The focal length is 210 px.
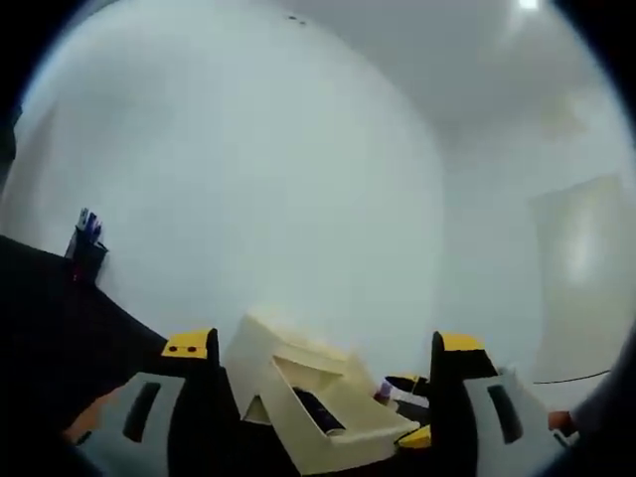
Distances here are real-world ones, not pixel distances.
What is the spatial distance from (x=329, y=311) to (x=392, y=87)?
130.8cm

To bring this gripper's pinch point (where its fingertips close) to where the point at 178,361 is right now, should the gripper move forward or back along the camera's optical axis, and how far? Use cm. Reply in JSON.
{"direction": "back", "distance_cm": 6.3}

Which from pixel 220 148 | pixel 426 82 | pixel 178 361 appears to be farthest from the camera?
pixel 426 82

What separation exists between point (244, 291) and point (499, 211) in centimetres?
104.2

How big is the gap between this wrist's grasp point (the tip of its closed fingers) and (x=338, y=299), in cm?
45.3

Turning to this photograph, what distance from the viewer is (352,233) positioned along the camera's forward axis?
62.1cm

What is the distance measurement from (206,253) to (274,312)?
0.207 metres

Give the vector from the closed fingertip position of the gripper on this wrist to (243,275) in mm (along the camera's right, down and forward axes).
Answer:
(-174, 32, 322)

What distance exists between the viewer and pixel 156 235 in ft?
1.161

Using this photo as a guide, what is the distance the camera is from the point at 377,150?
2.515 ft

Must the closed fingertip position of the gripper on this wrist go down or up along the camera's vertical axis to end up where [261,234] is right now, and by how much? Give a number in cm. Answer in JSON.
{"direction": "up", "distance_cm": 6.2}

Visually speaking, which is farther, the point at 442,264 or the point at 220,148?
the point at 442,264

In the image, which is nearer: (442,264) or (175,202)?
(175,202)

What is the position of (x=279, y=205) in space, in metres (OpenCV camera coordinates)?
(-0.107, -0.085, 0.519)

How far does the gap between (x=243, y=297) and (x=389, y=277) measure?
0.462 m

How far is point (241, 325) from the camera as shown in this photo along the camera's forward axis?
0.406 metres

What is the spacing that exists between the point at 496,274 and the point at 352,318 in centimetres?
60.1

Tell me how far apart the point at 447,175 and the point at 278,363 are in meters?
1.264

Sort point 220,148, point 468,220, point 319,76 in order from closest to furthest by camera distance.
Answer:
point 220,148 < point 319,76 < point 468,220

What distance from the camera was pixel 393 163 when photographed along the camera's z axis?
2.643 ft

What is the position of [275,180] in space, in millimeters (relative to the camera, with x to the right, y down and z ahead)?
(-121, -153, 524)

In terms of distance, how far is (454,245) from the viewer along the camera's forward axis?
0.837 m

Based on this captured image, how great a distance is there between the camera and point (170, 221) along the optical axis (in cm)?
37.5

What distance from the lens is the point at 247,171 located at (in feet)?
1.603

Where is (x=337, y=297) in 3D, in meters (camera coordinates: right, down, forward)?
(0.041, 0.160, 0.560)

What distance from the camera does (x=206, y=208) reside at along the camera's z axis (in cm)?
42.3

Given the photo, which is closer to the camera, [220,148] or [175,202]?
[175,202]
